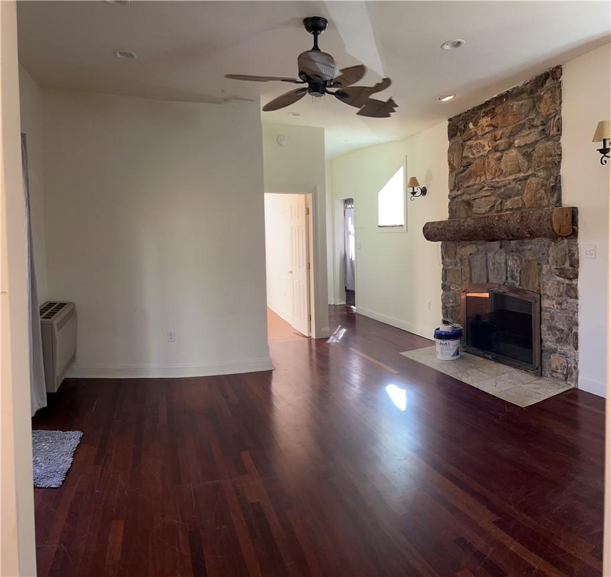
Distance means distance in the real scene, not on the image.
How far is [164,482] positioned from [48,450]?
3.15 feet

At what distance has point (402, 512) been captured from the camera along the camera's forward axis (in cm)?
228

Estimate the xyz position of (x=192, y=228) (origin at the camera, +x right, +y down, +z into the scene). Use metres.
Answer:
(-1.13, -0.60, 4.55)

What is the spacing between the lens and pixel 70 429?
132 inches

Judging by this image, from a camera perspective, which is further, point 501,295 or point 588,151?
point 501,295

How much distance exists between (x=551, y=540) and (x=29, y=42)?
14.1ft

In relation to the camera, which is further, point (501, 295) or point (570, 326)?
point (501, 295)

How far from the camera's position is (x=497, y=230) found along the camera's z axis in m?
4.40

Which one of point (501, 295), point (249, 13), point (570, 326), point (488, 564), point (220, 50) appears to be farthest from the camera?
point (501, 295)

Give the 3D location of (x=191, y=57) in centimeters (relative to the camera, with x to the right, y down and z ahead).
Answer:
(-86, -174, 343)

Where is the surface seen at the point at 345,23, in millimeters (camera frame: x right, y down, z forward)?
(260, -1728, 2963)

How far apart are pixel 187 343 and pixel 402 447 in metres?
2.52

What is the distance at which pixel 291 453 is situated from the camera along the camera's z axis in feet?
9.57

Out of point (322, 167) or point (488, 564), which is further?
point (322, 167)

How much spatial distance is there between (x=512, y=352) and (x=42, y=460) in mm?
4150

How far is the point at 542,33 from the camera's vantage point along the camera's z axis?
317cm

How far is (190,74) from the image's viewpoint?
3.75 meters

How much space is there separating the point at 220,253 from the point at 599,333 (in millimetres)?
3454

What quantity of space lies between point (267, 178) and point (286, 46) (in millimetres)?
2348

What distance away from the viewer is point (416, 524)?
7.16ft

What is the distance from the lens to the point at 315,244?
6.06 meters

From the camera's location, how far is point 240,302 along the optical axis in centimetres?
471

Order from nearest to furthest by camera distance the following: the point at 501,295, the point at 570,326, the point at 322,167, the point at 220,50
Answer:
the point at 220,50
the point at 570,326
the point at 501,295
the point at 322,167
